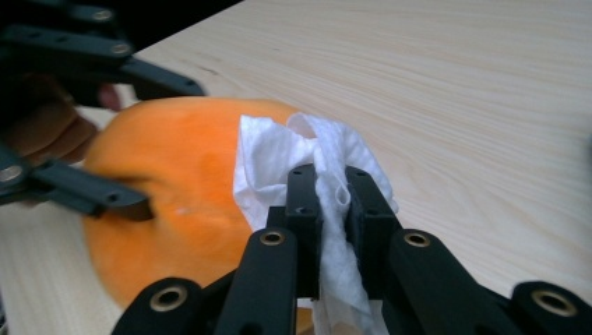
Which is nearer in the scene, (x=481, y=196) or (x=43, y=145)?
(x=43, y=145)

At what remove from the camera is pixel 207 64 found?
0.40m

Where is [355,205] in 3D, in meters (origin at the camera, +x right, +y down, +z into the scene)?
(0.017, 0.010, 0.085)

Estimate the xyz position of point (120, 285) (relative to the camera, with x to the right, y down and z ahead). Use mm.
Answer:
(-62, 42, 107)

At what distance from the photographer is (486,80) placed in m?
0.27

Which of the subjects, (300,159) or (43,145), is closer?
(300,159)

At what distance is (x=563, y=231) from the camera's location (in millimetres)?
167

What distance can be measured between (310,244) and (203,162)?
50mm

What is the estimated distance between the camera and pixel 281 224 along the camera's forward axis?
81 millimetres

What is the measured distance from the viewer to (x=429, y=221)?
18.6cm

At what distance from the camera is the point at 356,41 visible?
1.227 feet

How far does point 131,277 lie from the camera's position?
104 mm

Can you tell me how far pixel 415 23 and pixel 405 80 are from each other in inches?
5.34

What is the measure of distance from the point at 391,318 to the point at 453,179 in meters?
0.16

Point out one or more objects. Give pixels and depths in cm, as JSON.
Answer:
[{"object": "wet wipe", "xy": [335, 168], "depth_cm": 10.1}]

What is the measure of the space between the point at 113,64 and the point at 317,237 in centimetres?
12.6

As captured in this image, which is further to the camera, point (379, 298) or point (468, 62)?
point (468, 62)

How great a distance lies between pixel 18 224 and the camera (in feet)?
0.82
